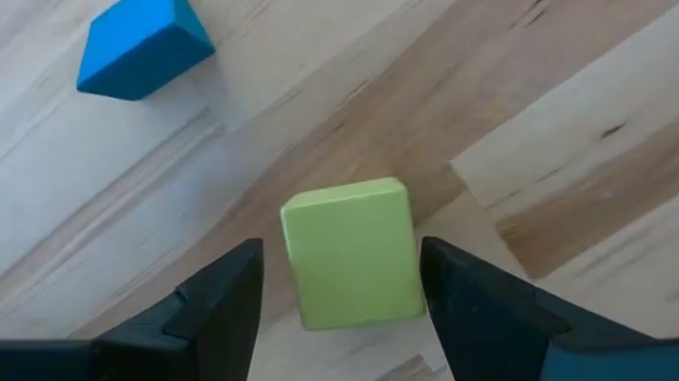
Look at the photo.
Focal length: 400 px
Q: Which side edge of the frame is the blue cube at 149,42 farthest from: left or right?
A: right
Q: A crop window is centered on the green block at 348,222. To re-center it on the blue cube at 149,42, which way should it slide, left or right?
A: left
